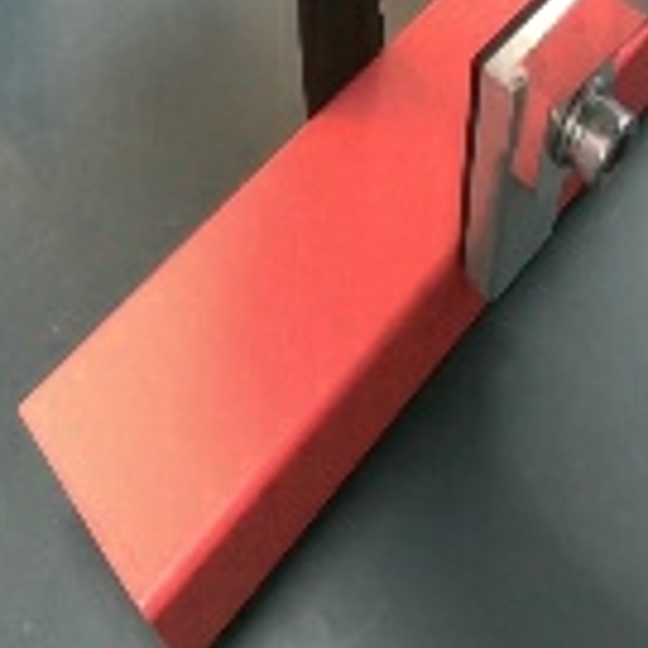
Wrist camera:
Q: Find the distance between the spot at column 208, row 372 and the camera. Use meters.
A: 0.141
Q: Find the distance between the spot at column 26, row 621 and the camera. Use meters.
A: 0.145
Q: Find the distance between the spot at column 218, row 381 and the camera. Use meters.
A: 0.140
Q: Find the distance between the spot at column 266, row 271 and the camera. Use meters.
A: 0.148
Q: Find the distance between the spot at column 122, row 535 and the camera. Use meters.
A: 0.130
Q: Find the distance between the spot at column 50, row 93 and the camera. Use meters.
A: 0.205
